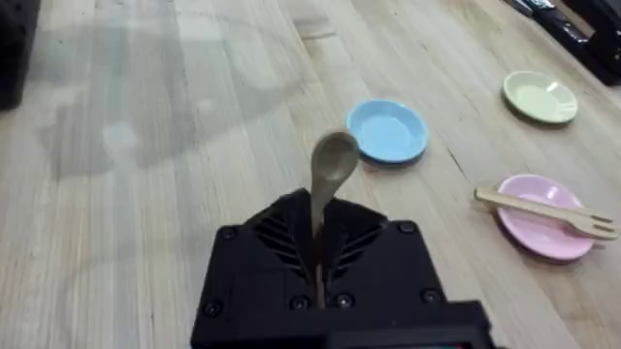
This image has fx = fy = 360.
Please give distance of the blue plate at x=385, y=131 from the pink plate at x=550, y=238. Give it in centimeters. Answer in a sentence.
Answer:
I'd say 16.4 cm.
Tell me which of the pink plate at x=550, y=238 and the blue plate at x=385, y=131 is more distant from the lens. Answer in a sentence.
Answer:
I think the blue plate.
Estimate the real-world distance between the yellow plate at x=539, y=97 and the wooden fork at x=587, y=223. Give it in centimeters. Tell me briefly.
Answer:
Straight line: 16.7 cm.
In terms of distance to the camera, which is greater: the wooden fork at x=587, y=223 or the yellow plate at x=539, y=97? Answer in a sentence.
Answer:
That would be the yellow plate.
